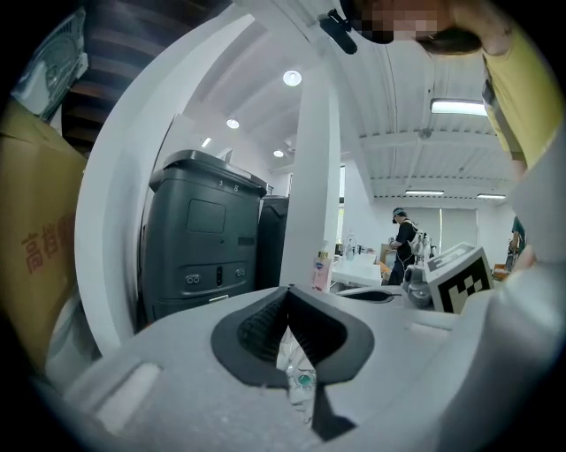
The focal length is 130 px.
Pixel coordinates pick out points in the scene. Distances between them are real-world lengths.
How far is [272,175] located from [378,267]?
6.62m

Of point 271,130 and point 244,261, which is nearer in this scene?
point 244,261

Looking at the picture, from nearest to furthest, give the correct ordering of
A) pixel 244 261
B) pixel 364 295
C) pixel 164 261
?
pixel 364 295 < pixel 164 261 < pixel 244 261

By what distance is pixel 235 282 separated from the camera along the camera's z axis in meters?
0.60

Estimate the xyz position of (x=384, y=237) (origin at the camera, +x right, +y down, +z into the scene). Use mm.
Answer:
(3643, 468, 4263)

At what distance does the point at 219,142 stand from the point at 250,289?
5.84 metres

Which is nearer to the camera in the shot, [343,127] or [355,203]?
[343,127]

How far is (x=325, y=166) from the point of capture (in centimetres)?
65.1

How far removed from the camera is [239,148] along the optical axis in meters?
5.25

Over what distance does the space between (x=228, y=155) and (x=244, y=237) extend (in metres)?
5.99

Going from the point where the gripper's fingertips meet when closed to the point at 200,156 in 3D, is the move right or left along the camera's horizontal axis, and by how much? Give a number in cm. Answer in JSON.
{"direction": "left", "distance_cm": 31.0}

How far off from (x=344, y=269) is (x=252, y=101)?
5107 mm

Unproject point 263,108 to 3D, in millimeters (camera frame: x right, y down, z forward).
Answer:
(-689, -3812, 3536)

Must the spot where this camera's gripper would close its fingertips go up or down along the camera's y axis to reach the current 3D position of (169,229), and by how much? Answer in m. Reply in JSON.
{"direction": "up", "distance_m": 0.034}

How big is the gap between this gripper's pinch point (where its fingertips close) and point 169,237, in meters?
0.49

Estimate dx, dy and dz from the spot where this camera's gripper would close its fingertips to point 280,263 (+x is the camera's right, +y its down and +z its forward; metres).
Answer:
(-0.038, 0.218, 0.793)

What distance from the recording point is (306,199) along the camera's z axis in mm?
702

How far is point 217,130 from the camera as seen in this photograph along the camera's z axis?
434.5 centimetres

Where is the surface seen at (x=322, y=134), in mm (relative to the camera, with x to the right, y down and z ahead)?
(217, -526, 681)

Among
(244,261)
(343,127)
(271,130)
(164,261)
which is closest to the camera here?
(164,261)

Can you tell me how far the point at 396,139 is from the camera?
1.55 meters

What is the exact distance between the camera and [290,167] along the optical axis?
6.30m

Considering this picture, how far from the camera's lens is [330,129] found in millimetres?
666

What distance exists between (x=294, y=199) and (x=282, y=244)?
340 mm

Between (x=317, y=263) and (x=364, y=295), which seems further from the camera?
(x=317, y=263)

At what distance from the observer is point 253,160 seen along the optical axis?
231.89 inches

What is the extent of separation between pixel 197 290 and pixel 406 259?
87.68 inches
